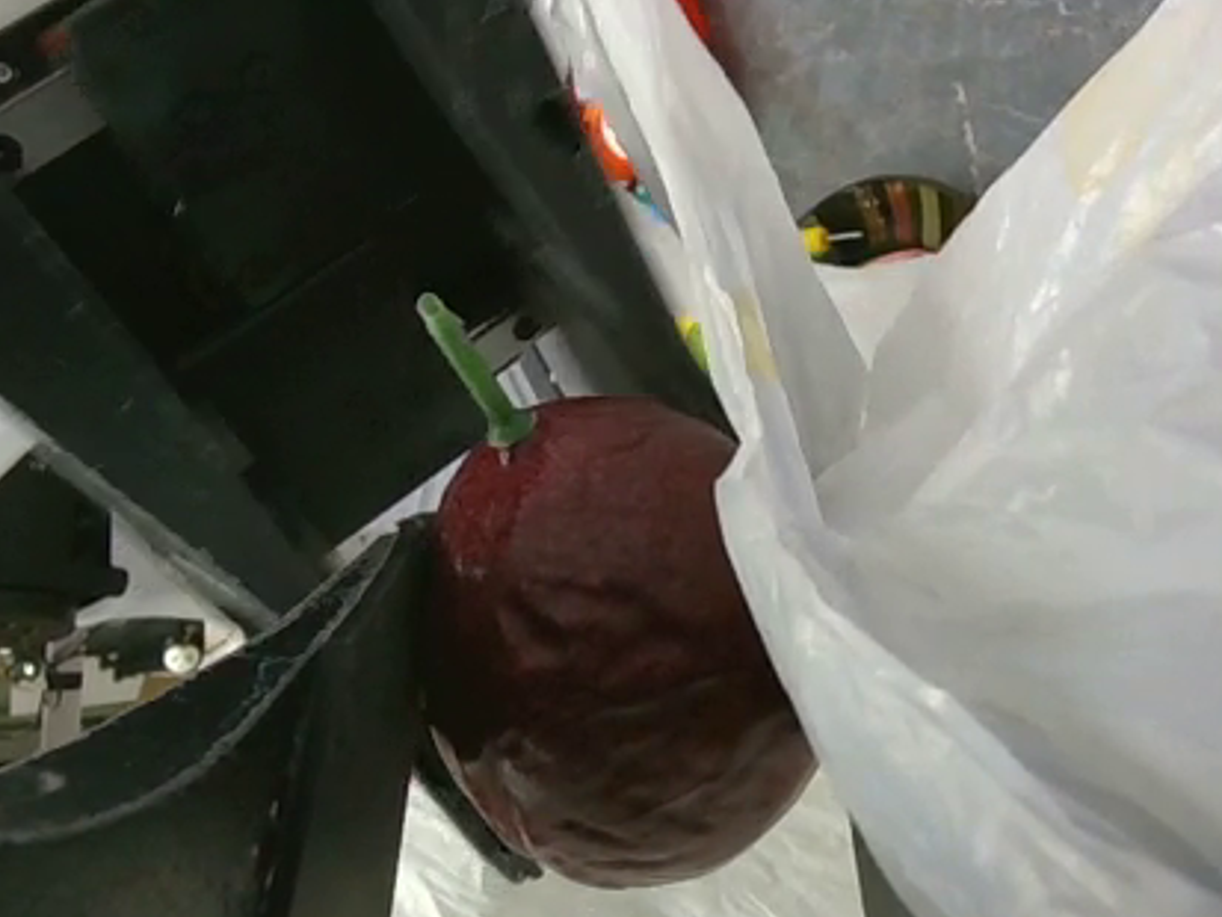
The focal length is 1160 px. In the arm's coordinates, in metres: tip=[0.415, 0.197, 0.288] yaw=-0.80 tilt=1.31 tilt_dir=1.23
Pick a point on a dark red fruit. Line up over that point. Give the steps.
Dark red fruit: at (608, 705)
Going straight down, the gripper lands at: (631, 557)
Offset right in the image ≈ 0.016 m
Offset up in the image ≈ -0.017 m
Image right, in the arm's axes = (cos(yaw), sin(yaw)) = (cos(-0.80), sin(-0.80)) = (0.697, -0.717)
Image up, in the arm's axes = (-sin(yaw), cos(yaw)) = (0.717, 0.697)
Move = offset right × image right + offset up × image up = 0.016 × (0.697, -0.717) + (-0.017) × (0.717, 0.697) = (-0.001, -0.023) m
Goal = tip + move = (0.415, 0.197) + (-0.001, -0.023) = (0.414, 0.174) m
Distance to move = √((-0.001)² + (-0.023)²) = 0.023 m
Already lined up (within 0.02 m)? 0.023 ≥ 0.02, so no
